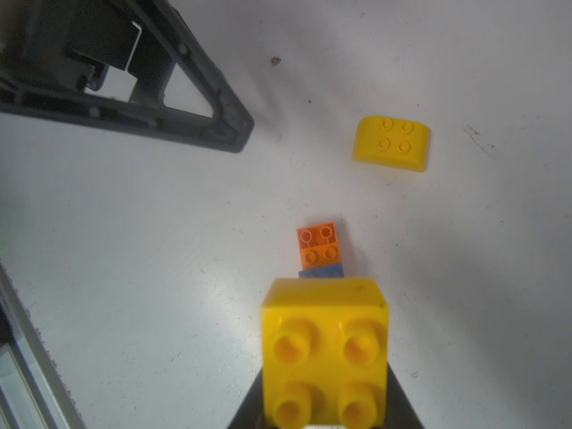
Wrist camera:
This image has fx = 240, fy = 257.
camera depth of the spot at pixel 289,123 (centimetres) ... 22.6
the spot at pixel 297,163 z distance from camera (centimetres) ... 21.7
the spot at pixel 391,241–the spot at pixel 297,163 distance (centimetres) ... 10.2
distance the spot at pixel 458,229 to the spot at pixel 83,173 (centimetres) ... 35.0
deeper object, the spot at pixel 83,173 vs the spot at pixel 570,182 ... spot at pixel 83,173
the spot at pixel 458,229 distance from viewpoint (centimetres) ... 18.2
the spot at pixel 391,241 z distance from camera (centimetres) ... 19.0
